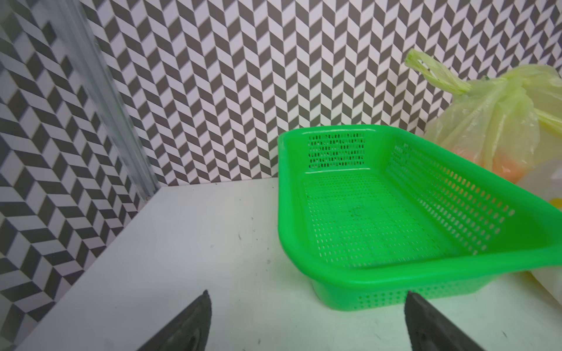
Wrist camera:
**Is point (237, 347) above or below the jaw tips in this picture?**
below

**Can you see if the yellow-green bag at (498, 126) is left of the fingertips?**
no

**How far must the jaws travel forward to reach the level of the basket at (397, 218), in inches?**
around 8.2 inches

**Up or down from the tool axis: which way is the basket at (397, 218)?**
down

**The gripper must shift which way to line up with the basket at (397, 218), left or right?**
right

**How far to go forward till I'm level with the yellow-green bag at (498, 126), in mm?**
around 236 millimetres

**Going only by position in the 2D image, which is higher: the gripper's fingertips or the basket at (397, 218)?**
the basket at (397, 218)

